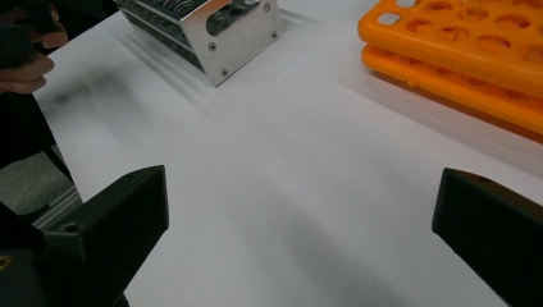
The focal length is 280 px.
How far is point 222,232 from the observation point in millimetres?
196

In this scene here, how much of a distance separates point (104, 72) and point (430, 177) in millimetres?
404

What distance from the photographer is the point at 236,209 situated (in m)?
0.203

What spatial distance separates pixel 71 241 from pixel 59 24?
364mm

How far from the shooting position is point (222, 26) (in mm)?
262

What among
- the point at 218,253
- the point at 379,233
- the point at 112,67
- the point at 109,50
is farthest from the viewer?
the point at 109,50

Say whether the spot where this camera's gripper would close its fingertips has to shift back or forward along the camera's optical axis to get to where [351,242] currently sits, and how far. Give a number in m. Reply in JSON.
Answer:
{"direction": "forward", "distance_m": 0.055}

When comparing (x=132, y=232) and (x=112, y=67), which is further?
(x=112, y=67)

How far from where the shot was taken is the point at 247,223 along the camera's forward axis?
0.637ft

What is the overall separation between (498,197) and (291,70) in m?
0.224

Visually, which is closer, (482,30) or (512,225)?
(512,225)

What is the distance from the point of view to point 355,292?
0.152 meters

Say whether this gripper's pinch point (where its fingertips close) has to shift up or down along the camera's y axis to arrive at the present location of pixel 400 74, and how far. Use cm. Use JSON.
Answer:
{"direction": "up", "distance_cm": 6.5}

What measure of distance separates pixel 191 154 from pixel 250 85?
90 mm

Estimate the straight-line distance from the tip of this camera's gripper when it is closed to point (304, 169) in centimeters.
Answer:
9.5

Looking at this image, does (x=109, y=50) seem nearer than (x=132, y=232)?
No

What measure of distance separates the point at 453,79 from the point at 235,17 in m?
0.194

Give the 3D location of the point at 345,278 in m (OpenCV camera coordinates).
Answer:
(0.042, 0.071, 0.158)

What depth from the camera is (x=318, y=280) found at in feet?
0.527

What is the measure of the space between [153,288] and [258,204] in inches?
3.55

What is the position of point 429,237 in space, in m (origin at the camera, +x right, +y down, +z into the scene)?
(0.090, 0.048, 0.157)

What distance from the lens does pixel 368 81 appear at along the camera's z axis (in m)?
0.237

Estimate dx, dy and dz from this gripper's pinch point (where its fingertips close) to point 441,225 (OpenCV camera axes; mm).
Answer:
(45, 16, -25)

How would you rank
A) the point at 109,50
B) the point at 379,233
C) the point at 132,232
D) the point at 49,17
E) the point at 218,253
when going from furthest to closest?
the point at 109,50 → the point at 49,17 → the point at 218,253 → the point at 379,233 → the point at 132,232

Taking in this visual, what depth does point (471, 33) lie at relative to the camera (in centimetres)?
17.0

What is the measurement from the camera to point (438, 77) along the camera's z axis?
0.192 meters

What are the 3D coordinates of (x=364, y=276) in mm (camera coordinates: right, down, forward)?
(52, 69, 155)
